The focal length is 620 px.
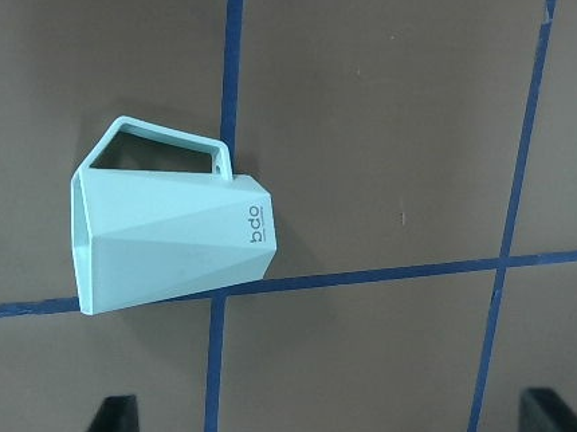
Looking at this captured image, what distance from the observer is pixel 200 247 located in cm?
33.6

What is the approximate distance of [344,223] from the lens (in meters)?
0.450

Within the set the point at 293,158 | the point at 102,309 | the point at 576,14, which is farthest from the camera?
the point at 576,14

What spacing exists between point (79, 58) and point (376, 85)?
194mm

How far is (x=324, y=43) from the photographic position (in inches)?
15.72

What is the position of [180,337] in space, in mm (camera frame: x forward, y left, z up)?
(429, 74, -83)

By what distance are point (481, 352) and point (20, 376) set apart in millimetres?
365

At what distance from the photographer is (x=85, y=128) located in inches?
14.19

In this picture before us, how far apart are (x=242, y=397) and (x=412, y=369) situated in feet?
0.481

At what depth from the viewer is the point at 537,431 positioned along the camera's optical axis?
0.138 m

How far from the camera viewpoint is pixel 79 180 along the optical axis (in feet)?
1.085

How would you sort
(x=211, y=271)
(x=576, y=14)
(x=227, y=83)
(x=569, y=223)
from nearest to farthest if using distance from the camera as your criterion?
(x=211, y=271)
(x=227, y=83)
(x=576, y=14)
(x=569, y=223)

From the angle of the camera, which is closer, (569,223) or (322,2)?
(322,2)

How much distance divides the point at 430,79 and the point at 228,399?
27.2 cm

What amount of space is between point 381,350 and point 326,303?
7.1cm

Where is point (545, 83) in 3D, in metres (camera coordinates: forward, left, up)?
(0.477, -0.198, 0.102)

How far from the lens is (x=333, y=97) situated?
414mm

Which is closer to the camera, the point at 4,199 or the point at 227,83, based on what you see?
the point at 4,199

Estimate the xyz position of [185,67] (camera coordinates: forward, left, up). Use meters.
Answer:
(0.371, 0.062, 0.090)

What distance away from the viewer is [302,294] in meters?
0.456

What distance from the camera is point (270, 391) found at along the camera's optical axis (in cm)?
47.2

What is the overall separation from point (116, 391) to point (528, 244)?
34.4 centimetres
